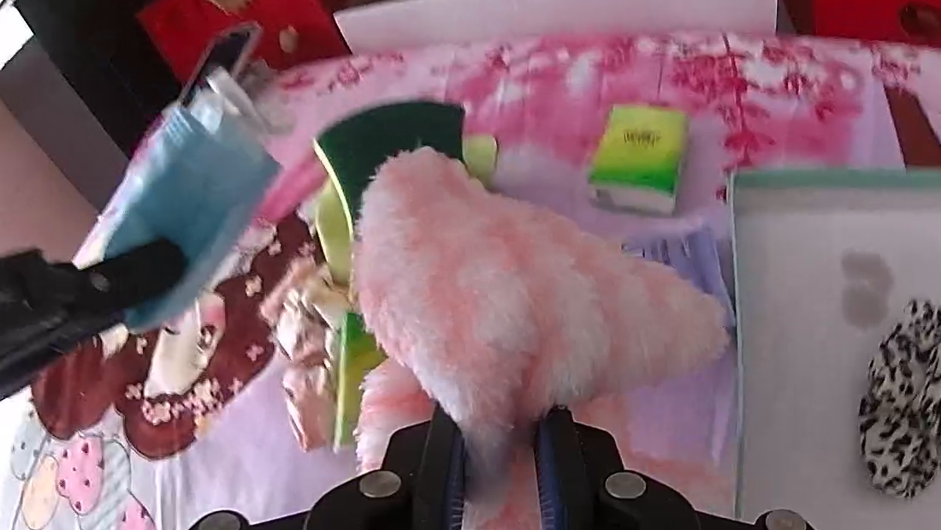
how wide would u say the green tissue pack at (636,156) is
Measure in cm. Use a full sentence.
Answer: The real-world width of the green tissue pack at (636,156) is close to 4.7 centimetres.
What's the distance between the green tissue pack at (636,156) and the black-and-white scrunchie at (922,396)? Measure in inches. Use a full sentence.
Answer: The distance separating the green tissue pack at (636,156) and the black-and-white scrunchie at (922,396) is roughly 7.3 inches.
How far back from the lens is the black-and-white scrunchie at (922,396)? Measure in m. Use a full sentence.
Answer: The distance between the lens and the black-and-white scrunchie at (922,396) is 0.134 metres.
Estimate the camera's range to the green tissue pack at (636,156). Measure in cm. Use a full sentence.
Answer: Measured from the camera, the green tissue pack at (636,156) is 26.9 centimetres away.
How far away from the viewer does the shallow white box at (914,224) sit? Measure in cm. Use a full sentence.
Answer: The camera sees the shallow white box at (914,224) at a depth of 21.1 centimetres.
